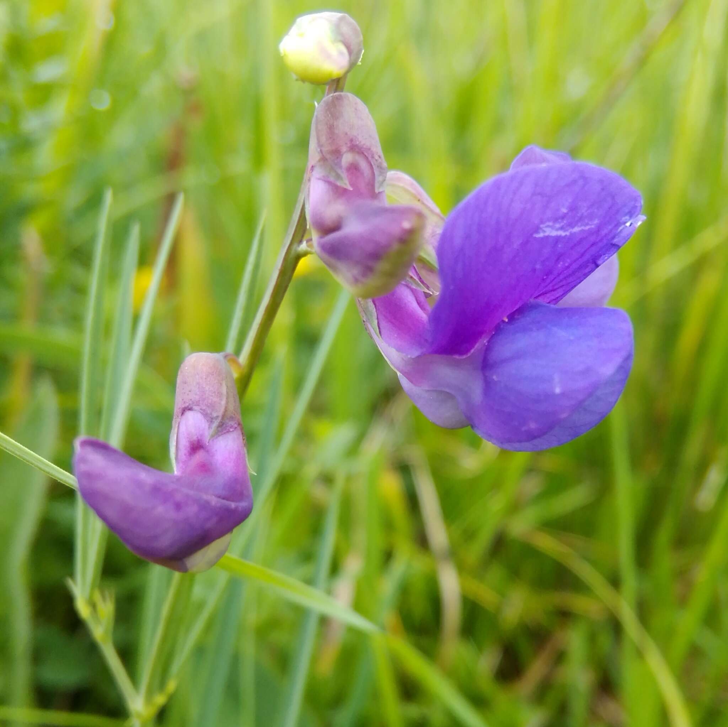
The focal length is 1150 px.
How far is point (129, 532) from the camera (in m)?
0.080
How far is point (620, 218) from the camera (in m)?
0.093
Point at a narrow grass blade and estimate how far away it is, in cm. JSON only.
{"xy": [91, 381], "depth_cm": 10.5}
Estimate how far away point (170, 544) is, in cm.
8.1
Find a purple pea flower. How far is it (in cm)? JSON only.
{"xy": [516, 305], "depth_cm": 9.5}
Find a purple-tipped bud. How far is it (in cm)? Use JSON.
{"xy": [195, 482], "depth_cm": 8.7}
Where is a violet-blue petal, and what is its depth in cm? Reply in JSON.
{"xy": [525, 244], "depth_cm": 8.9}
